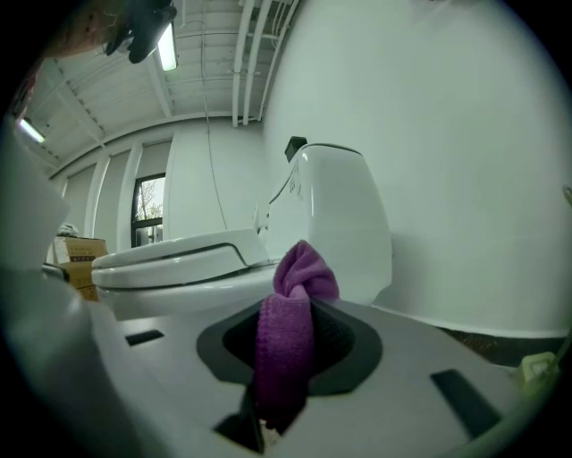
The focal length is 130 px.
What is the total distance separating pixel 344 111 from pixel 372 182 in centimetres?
48.9

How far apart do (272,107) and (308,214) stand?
78.96 inches

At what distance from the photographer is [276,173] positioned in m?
1.55

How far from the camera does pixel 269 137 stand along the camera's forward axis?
5.537 ft

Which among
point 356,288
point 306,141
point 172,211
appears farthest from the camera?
point 172,211

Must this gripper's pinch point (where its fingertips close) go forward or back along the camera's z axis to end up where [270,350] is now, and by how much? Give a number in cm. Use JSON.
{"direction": "back", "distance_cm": 4.1}

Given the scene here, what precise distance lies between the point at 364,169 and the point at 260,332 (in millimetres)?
319

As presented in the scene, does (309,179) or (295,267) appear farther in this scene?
(309,179)

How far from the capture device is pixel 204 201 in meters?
1.63

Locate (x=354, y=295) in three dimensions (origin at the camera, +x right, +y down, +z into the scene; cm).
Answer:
(10.3, 11.0, 19.3)

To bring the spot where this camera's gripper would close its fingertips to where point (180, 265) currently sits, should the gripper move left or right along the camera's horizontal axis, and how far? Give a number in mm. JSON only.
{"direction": "left", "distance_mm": 139}

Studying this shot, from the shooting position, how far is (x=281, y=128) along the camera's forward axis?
1.24 metres

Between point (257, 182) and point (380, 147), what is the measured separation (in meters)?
1.76

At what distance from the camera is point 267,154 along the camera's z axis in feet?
6.14

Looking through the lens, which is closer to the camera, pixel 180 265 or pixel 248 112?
pixel 180 265

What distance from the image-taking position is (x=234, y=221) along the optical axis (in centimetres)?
171.2

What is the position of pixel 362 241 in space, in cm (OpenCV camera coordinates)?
(12.1, 2.3, 21.1)

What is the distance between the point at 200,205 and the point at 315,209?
6.222 ft

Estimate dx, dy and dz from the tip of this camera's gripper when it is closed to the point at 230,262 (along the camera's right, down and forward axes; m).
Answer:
(-0.080, -0.002, 0.076)

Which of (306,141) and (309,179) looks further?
(306,141)

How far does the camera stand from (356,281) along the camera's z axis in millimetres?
197

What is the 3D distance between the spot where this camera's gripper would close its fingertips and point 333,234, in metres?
0.12

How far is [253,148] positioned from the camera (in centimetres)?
198.2

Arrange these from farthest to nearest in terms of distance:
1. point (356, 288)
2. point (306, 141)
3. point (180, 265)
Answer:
point (306, 141), point (356, 288), point (180, 265)

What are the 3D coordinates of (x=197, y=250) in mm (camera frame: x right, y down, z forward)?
(-127, 31, 164)

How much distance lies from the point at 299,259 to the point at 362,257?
14.8 centimetres

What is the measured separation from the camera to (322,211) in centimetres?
20.1
